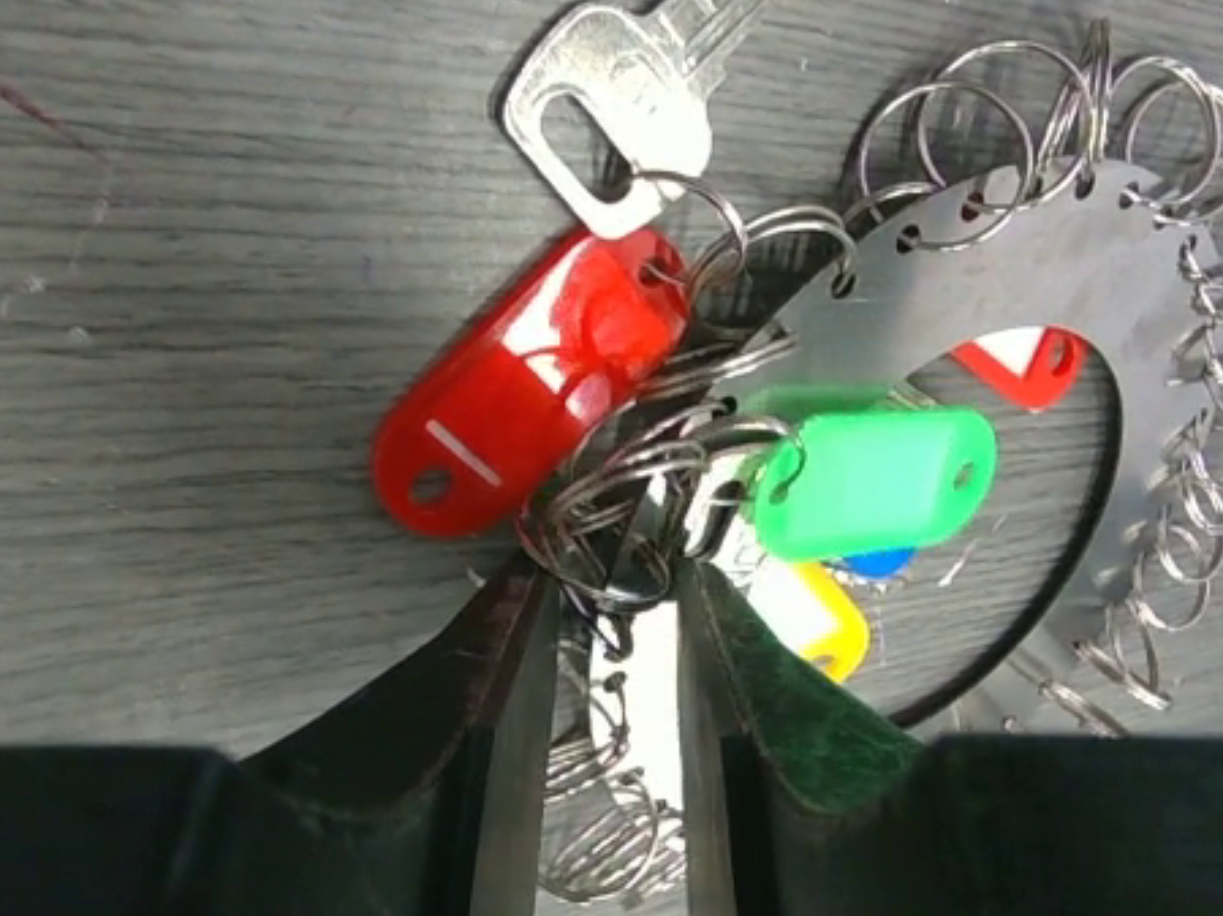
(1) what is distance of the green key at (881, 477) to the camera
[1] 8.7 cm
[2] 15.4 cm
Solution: [2]
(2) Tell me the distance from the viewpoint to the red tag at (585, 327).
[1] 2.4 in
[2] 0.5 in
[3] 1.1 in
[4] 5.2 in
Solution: [4]
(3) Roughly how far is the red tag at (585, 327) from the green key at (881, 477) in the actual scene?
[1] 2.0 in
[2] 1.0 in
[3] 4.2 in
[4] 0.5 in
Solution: [1]
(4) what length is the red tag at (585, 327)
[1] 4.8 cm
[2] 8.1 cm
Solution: [1]
